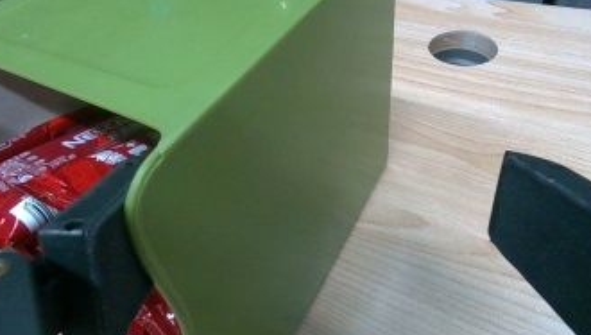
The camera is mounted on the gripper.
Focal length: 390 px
As far as I can tell, the spot at pixel (376, 97) is 17.2 cm from the camera.
When the spot at pixel (459, 317) and the spot at pixel (299, 65) are compared by distance to the camera, the closer is the spot at pixel (299, 65).
The camera sees the spot at pixel (240, 65) at a depth of 8.4 cm.
